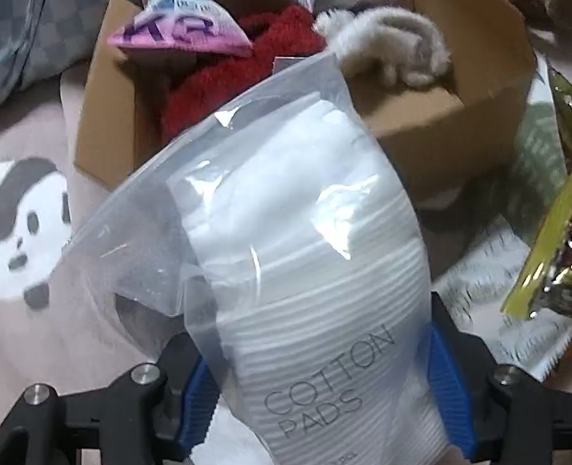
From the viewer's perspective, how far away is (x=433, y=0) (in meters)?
0.250

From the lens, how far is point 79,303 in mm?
260

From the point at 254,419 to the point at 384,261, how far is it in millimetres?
52

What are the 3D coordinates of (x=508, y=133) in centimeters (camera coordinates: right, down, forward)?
(14.1, -6.2, 21.5)

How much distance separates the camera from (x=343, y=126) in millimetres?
107

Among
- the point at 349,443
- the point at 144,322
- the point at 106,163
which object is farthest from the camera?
the point at 144,322

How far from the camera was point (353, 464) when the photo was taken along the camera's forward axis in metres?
0.094

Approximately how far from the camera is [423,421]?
0.327ft

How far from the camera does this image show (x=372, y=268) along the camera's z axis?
96 millimetres

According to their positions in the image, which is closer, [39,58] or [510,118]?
[510,118]

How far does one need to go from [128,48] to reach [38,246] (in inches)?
7.20

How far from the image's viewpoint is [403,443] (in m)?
0.098

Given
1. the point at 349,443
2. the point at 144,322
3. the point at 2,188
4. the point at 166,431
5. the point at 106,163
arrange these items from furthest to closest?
the point at 2,188 → the point at 144,322 → the point at 106,163 → the point at 349,443 → the point at 166,431

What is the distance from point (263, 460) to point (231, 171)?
19.0cm

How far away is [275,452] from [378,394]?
31 mm

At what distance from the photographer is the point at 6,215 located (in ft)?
1.008

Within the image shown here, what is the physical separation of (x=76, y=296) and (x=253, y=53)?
21.7 cm

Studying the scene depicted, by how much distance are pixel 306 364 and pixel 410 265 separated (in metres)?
0.037

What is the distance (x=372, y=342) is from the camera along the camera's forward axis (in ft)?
0.308

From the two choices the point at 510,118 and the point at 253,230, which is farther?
the point at 510,118

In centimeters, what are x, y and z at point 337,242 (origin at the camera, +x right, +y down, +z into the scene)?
(1.3, 0.2, 9.6)

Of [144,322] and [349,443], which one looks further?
[144,322]

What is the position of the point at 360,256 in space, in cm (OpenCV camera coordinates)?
(1.8, 0.6, 9.6)
